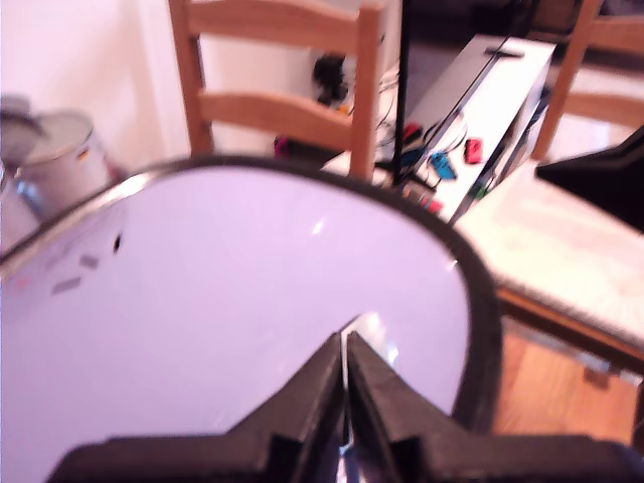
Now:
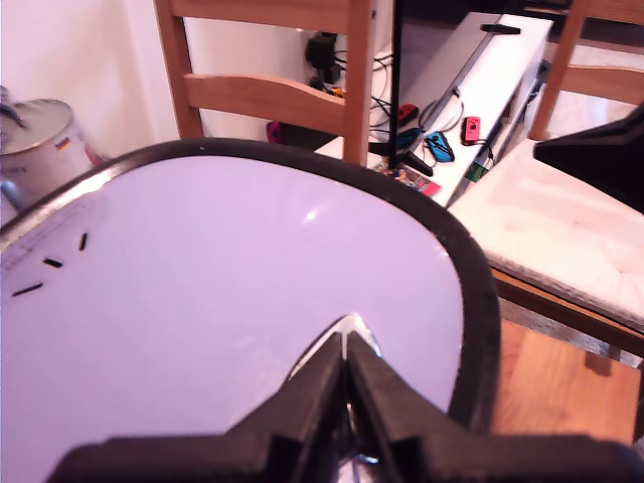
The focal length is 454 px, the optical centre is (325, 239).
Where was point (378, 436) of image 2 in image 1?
on the gripper
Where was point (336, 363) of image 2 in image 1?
on the gripper
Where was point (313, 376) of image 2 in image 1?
on the gripper
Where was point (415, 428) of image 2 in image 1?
on the gripper
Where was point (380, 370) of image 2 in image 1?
on the gripper
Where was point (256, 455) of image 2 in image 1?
on the gripper
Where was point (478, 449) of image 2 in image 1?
on the gripper
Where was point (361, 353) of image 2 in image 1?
on the gripper
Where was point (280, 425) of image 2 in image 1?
on the gripper
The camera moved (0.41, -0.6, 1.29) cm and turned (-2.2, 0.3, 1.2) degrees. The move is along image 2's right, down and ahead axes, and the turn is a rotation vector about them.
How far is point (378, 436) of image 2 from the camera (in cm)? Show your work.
Same point in image 1: it moves with the camera, so can't triangulate
Depth ≈ 8.3 cm
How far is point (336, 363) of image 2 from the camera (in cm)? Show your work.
Same point in image 1: it moves with the camera, so can't triangulate
Depth ≈ 11.0 cm
